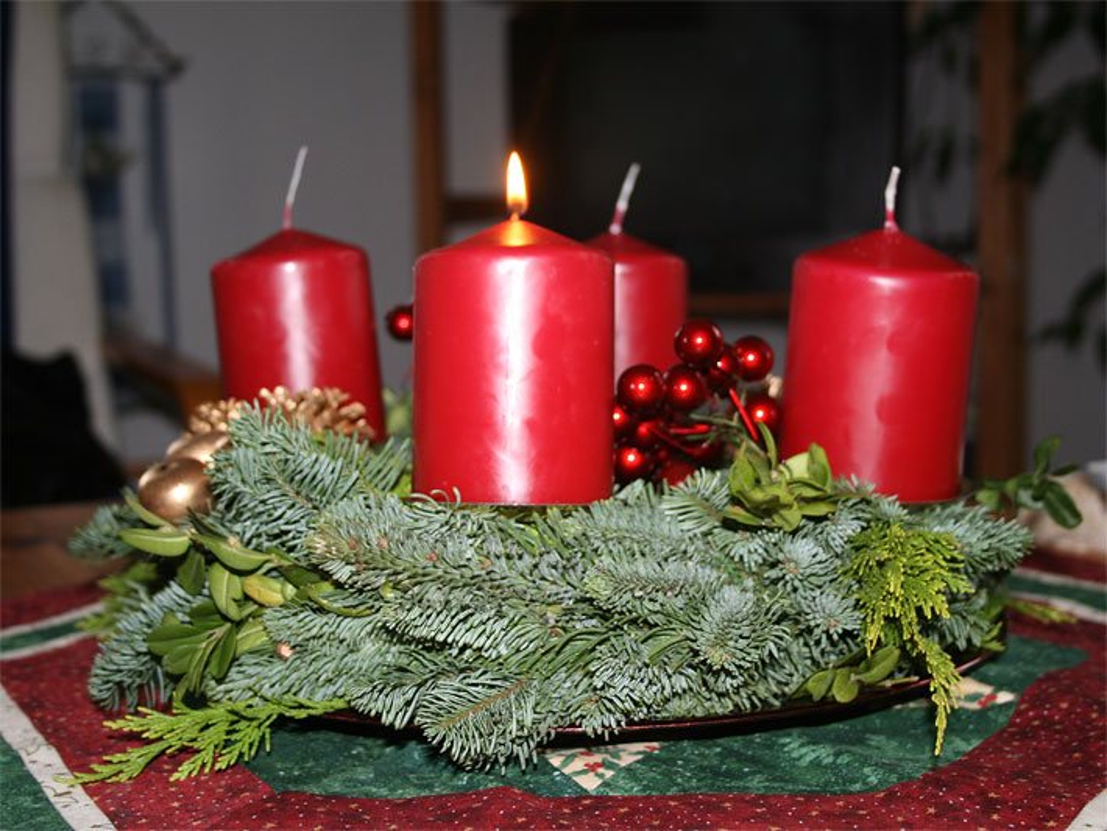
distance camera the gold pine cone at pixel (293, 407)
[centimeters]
About 73.5 centimeters
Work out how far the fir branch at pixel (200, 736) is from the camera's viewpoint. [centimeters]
About 61.2 centimeters
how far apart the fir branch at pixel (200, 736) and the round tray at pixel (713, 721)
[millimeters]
About 173 millimeters
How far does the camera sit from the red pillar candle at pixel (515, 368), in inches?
About 25.3 inches
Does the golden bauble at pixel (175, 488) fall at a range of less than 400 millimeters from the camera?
No
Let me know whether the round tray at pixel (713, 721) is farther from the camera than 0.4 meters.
Yes
